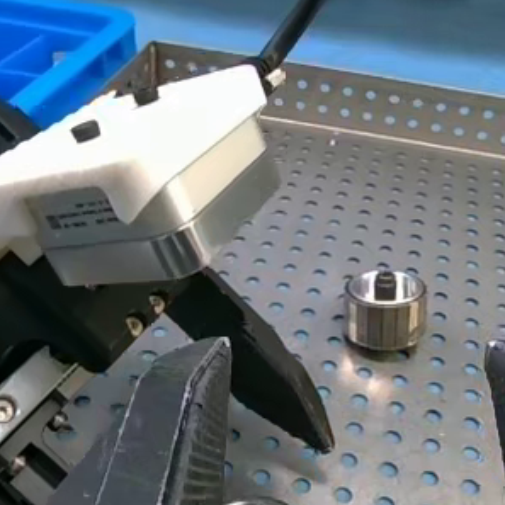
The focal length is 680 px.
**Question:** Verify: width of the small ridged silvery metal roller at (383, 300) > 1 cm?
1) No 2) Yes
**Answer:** 2

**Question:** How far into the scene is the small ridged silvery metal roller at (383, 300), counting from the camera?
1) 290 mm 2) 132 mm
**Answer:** 1

